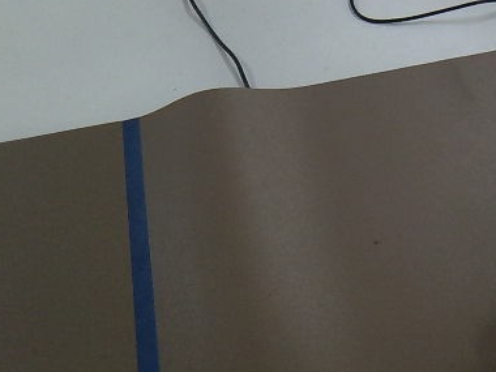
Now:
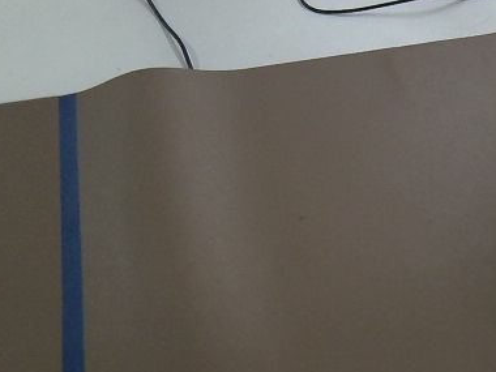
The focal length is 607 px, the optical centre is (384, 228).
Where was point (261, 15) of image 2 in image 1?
[315, 28]
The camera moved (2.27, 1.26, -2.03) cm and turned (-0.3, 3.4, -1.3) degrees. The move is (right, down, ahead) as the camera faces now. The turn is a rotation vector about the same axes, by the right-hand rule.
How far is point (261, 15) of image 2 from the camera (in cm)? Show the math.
Same point in image 1: (315, 28)
Lens distortion: small
Without the rotation = (315, 28) rotated by (0.3, -3.4, 1.3) degrees = (283, 21)
Shift in x = 283 - 261 = 22 px
Pixels from centre = 283 - 384 = -101 px
Depth = (focal length * move right - pixels from centre * move ahead) / shift = (607 * 2.27 - (-101) * (-2.03)) / 22 = (1377.89 - 205.03) / 22 = 1172.86 / 22 = 53.3 cm
